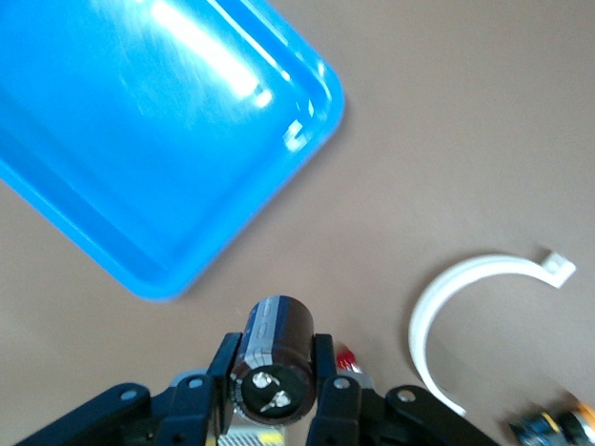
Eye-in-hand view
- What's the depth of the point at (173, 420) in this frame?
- 0.092 meters from the camera.
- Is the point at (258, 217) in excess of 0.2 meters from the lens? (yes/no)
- Yes
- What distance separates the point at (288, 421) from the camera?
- It's 0.125 meters away.
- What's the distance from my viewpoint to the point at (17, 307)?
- Around 0.376 meters.
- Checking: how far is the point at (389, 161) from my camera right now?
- Estimated at 0.340 meters.
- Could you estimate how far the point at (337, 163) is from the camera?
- About 0.341 meters from the camera.
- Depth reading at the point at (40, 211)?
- 0.328 meters.
